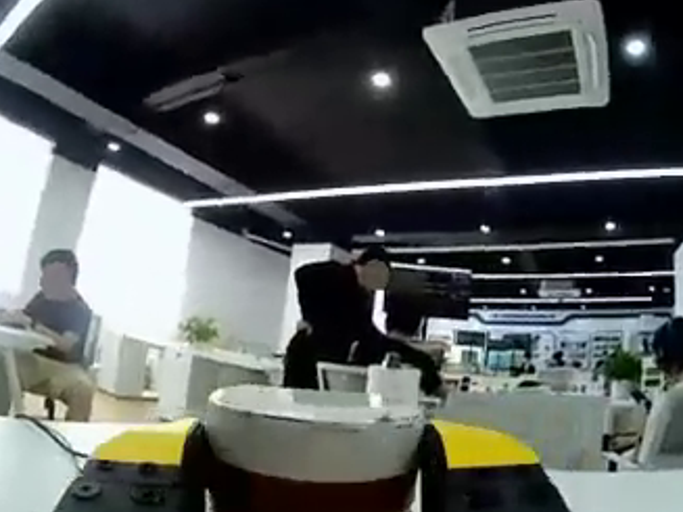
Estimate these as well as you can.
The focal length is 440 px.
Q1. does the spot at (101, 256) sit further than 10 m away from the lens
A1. No.

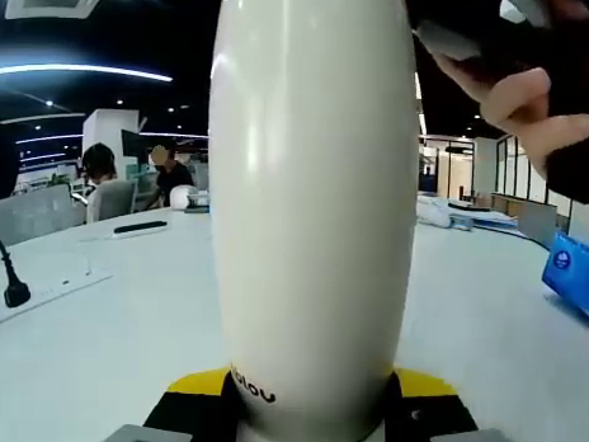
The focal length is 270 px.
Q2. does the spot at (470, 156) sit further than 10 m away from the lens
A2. No.

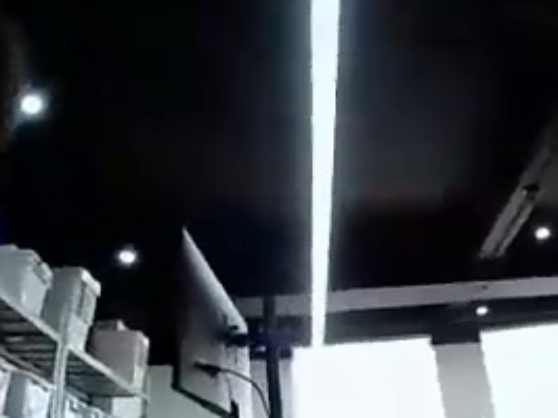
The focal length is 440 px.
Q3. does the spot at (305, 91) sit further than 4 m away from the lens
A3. No.

